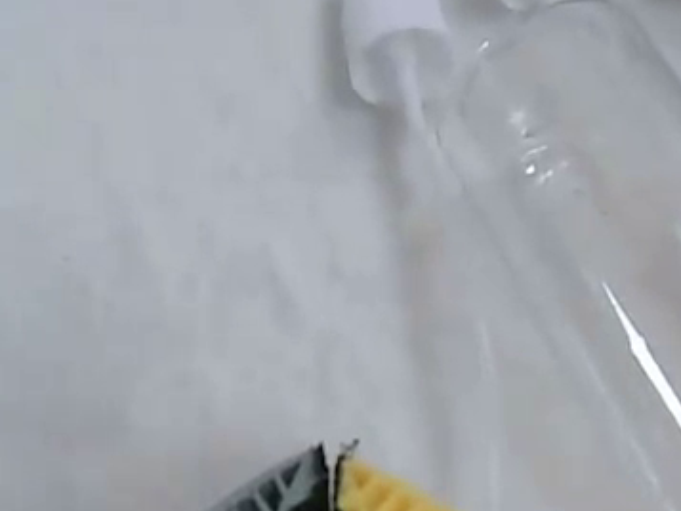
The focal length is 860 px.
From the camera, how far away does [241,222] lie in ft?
0.657

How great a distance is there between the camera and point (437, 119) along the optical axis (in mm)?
193

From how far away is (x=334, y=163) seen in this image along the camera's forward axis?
0.651 feet

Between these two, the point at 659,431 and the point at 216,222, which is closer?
the point at 659,431

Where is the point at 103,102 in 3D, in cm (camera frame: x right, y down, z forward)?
(-6.1, -3.9, 23.2)

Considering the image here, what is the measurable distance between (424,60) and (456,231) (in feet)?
0.138

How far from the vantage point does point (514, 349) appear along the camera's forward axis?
165 millimetres

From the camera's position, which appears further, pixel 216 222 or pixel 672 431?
pixel 216 222

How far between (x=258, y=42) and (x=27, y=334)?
9.1cm

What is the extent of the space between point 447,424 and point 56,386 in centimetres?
9.4

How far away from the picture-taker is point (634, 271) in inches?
6.37

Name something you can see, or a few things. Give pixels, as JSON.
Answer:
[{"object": "clear bottle", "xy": [666, 307]}]

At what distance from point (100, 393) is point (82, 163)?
6.4 centimetres

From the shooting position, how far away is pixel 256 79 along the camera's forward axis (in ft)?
0.712

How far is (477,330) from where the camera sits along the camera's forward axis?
0.169 meters

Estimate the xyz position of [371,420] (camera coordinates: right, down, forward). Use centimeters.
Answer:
(0.6, 3.3, 16.9)

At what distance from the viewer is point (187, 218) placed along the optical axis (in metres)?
0.207
